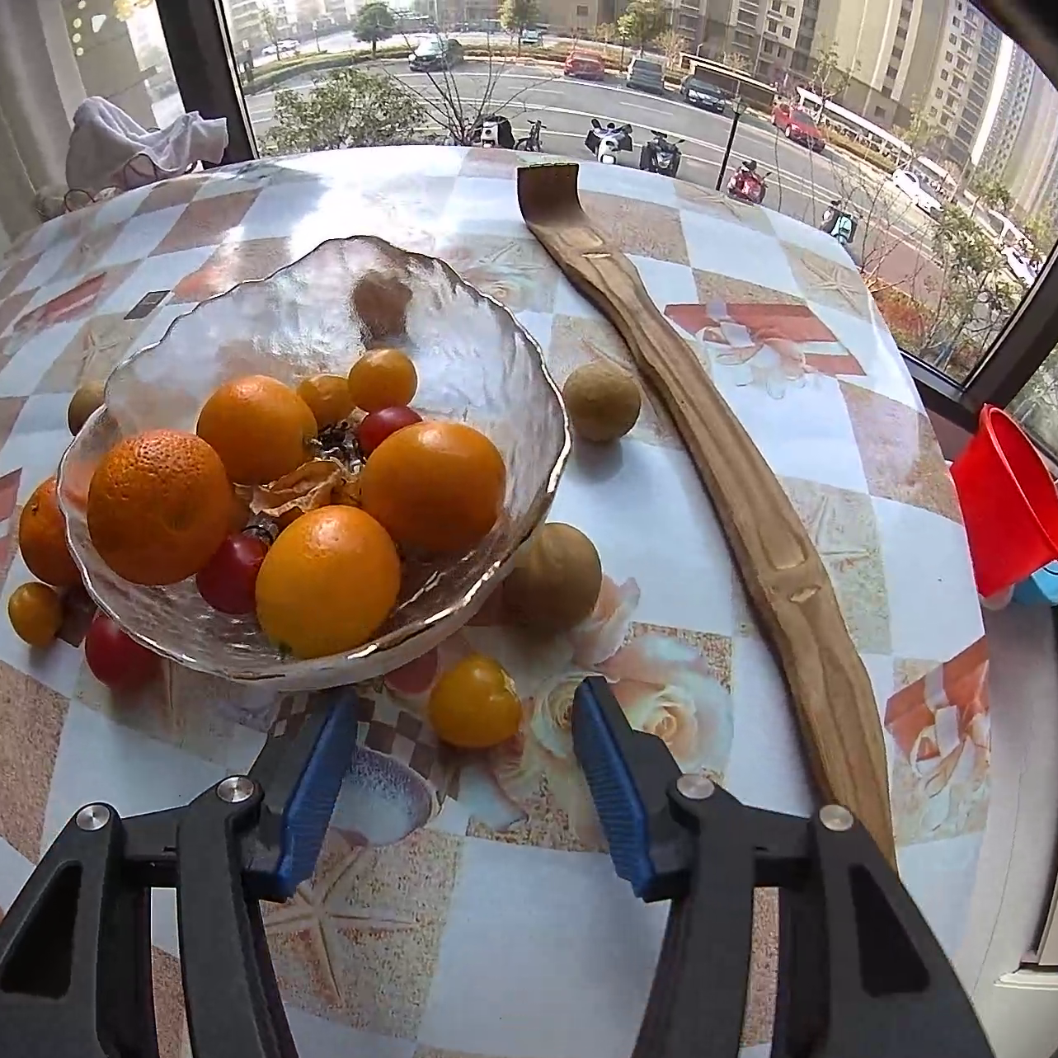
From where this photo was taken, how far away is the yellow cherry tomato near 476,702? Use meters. Approximately 0.110 meters.
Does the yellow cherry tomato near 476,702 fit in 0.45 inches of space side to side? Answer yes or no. No.
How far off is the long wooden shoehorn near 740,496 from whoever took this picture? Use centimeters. Approximately 13.8 centimeters.
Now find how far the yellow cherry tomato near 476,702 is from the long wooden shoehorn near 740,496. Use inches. Approximately 4.0 inches.
